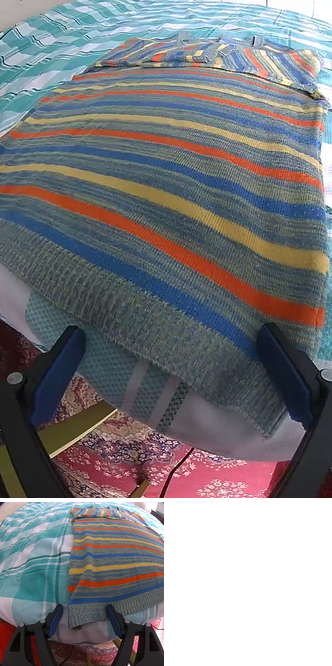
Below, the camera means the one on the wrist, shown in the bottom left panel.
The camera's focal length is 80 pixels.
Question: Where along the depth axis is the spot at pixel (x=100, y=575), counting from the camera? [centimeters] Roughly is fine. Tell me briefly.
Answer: Approximately 11 centimetres.

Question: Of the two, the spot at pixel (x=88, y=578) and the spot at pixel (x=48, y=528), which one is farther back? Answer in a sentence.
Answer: The spot at pixel (x=48, y=528) is further away.

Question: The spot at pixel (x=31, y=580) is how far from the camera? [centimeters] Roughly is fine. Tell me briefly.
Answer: Somewhere near 12 centimetres.

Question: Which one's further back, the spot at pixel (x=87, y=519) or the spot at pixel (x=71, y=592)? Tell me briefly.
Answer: Farther: the spot at pixel (x=87, y=519)

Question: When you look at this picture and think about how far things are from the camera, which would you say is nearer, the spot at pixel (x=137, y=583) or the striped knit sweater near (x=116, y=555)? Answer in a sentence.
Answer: The spot at pixel (x=137, y=583) is closer.

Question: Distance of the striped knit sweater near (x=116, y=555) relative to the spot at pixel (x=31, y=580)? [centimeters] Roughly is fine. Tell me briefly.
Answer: Close to 16 centimetres.

